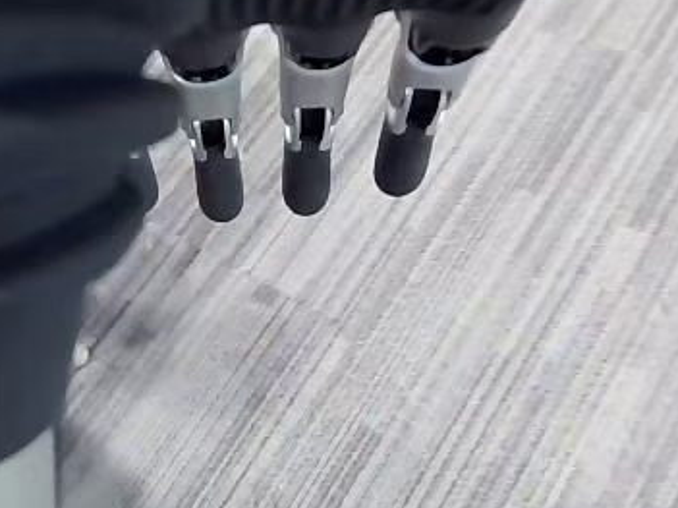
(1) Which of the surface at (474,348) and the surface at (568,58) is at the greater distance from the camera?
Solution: the surface at (568,58)
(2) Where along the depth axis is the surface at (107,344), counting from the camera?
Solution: approx. 71.6 centimeters
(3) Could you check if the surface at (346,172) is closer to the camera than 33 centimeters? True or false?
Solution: false
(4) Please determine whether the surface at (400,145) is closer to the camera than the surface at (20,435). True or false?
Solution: false
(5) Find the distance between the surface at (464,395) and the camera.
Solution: approx. 64.4 centimeters
